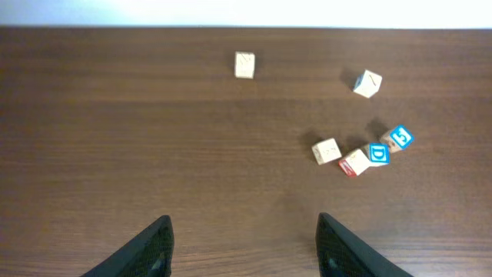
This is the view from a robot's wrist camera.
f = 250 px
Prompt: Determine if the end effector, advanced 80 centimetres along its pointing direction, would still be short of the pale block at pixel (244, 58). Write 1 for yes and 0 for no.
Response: 0

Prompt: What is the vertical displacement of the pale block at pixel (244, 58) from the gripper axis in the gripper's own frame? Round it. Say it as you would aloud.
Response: Up: one centimetre.

